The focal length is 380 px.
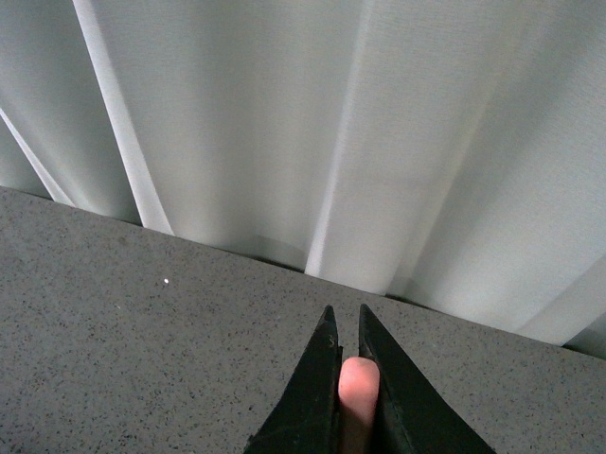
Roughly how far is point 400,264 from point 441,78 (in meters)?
0.198

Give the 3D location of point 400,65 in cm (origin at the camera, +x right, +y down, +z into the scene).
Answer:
(5.6, -9.7, 21.8)

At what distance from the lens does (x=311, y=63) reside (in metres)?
0.277

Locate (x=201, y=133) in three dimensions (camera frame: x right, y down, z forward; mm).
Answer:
(-89, -85, 325)

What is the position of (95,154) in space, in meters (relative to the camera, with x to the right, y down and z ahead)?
(-0.222, -0.082, 0.397)

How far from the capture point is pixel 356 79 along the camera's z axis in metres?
0.226

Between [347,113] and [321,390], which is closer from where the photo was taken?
[321,390]

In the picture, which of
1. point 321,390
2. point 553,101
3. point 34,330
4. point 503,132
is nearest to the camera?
point 321,390

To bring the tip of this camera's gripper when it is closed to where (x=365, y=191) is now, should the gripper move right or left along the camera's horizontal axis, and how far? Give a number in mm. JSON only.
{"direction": "right", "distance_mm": 41}

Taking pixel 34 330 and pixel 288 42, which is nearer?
pixel 288 42

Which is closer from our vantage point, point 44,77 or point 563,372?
point 44,77

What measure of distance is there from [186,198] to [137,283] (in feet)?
0.339

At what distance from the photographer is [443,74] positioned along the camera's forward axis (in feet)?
0.725

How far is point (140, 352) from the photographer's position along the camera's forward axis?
1.129 ft

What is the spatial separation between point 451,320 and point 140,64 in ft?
1.189

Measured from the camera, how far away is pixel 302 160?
0.350m

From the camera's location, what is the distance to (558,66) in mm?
222

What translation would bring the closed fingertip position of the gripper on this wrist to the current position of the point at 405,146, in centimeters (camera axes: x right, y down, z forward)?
(6.3, -8.2, 16.1)

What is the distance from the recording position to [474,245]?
1.092ft

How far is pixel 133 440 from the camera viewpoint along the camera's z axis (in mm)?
296

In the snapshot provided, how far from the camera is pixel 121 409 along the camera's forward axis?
31.1 centimetres

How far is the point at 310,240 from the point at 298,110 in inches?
5.79

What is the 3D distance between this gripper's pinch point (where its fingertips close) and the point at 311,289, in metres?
0.302

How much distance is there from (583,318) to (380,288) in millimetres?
187

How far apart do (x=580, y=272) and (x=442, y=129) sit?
16.4cm

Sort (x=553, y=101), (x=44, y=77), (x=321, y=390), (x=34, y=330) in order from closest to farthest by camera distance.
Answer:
(x=321, y=390) < (x=553, y=101) < (x=44, y=77) < (x=34, y=330)

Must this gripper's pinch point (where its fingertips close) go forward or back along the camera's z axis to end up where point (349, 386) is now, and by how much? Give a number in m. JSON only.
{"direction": "back", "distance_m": 0.028}
